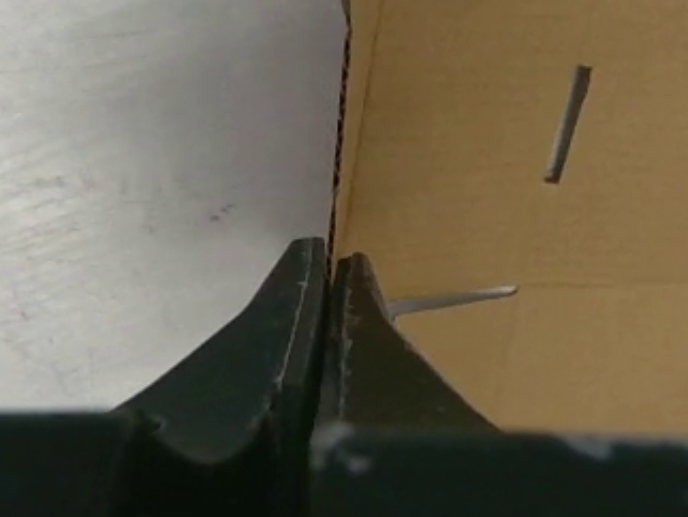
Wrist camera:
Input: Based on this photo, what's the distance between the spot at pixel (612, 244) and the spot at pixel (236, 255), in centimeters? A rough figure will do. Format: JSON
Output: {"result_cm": 9}
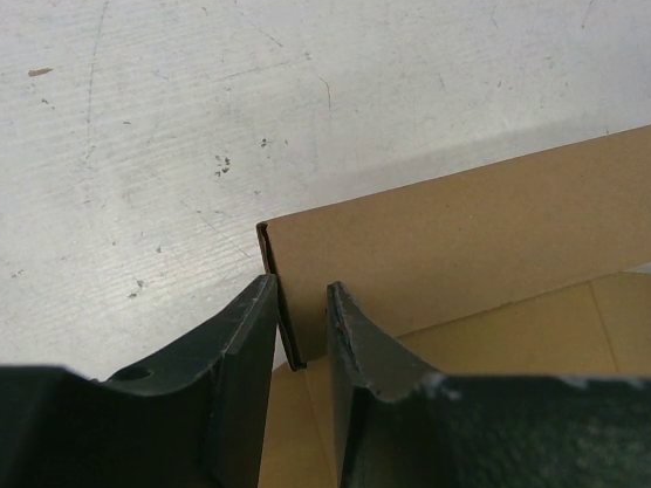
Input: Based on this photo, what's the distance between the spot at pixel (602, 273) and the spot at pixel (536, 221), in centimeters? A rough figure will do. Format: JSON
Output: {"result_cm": 3}
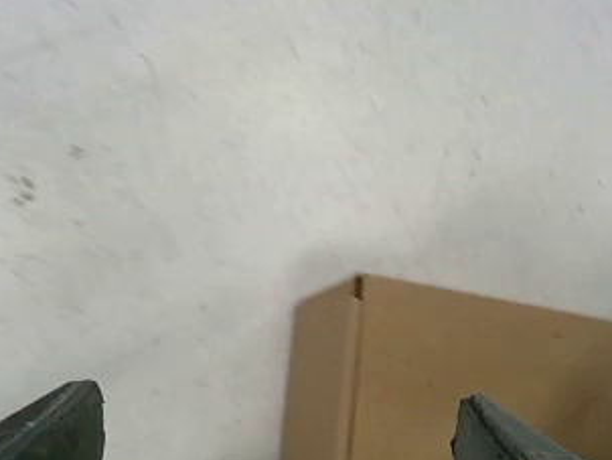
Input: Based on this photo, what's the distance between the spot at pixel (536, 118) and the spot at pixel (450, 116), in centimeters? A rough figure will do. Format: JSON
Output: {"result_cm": 5}
